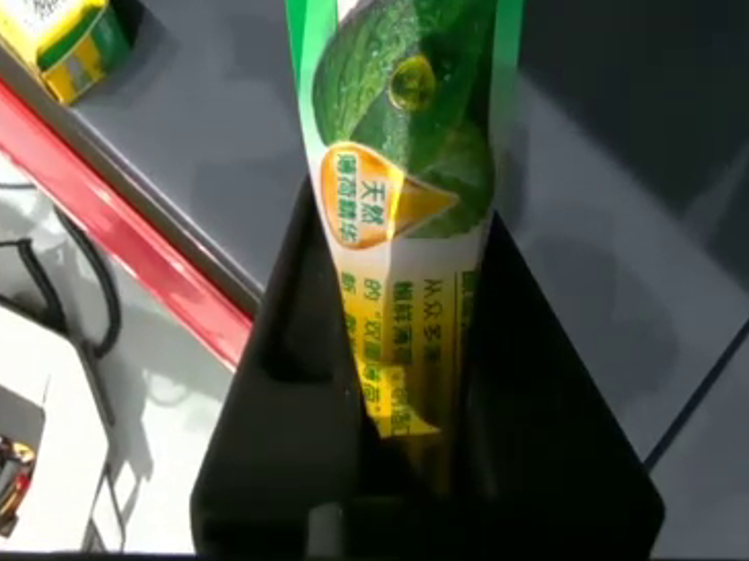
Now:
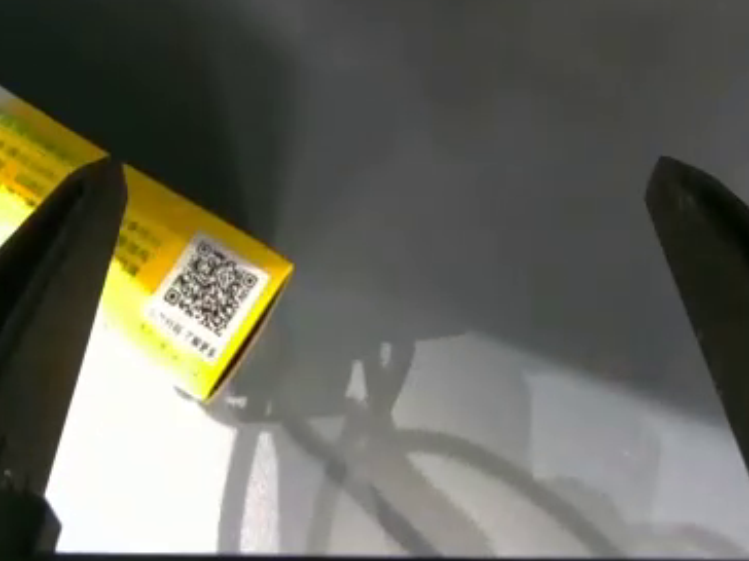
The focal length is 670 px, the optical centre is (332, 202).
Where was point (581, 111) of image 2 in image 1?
out of view
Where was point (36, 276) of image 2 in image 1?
on the gripper
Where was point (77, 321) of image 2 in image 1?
on the gripper
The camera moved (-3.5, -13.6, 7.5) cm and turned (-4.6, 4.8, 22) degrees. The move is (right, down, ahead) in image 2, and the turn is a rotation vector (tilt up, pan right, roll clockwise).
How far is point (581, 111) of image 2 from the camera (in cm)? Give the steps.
In image 1: out of view, so can't triangulate
Depth ≈ 21.1 cm
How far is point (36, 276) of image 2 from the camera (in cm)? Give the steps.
In image 1: it moves with the camera, so can't triangulate
Depth ≈ 8.9 cm
